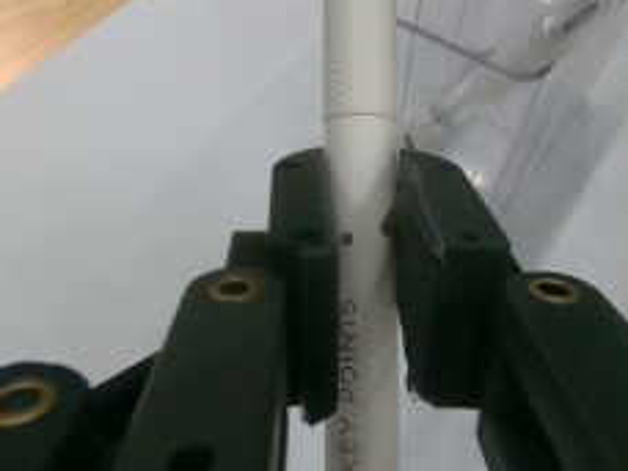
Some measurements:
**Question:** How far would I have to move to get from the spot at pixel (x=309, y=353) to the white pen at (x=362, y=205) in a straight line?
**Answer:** 0.03 m

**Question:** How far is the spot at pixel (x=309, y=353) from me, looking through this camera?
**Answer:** 0.09 m

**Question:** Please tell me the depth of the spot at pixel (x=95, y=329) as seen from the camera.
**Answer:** 0.23 m

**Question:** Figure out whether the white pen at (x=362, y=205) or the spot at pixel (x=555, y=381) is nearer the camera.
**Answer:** The spot at pixel (x=555, y=381)

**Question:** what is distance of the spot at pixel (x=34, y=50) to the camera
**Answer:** 0.35 m

